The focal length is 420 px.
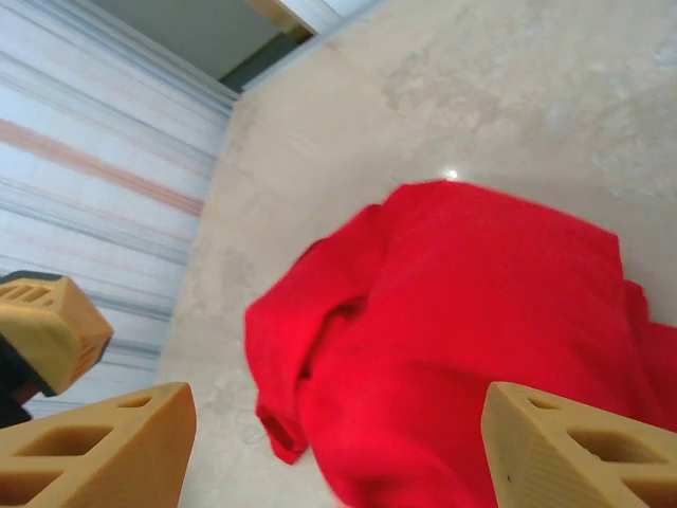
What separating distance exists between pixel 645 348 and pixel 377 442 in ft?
0.513

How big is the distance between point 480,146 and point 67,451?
1.182 ft

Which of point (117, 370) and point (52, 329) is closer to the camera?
point (52, 329)

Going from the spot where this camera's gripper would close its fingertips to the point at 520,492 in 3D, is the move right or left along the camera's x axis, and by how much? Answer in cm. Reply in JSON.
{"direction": "right", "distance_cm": 3.4}

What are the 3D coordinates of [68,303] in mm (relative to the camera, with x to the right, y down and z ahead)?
(-109, 21, 169)

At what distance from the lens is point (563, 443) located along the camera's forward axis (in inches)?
2.58

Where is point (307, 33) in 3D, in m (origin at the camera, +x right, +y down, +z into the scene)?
(-0.054, -0.408, 0.775)

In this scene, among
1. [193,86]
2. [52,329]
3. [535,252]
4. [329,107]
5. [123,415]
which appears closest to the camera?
[123,415]

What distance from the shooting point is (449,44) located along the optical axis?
434 millimetres

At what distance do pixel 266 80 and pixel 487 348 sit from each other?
73.1 cm

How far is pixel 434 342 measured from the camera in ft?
0.639

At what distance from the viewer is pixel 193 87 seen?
852mm

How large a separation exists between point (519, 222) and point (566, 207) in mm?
83

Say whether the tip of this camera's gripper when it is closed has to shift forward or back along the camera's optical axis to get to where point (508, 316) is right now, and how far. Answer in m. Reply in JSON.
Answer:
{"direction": "forward", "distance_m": 0.102}

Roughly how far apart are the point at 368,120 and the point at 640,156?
0.296 meters

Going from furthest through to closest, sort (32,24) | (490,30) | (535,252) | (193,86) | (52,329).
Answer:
(193,86) → (32,24) → (490,30) → (535,252) → (52,329)

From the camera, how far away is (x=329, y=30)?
0.657m

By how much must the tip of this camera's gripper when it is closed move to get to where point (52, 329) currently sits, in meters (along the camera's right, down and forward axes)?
(-0.114, -0.003, 0.072)

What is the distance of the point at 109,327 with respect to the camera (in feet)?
0.613

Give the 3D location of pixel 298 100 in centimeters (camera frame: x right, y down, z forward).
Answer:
(-5.8, -23.7, 65.2)

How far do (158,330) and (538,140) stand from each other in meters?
0.735

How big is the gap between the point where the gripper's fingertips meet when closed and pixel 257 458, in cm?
41.6

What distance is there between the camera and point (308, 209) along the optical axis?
0.533 meters

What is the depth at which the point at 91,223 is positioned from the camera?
0.739m

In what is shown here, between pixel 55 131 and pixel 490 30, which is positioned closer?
pixel 490 30

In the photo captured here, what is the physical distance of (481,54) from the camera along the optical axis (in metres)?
0.396

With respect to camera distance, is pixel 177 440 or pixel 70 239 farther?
pixel 70 239
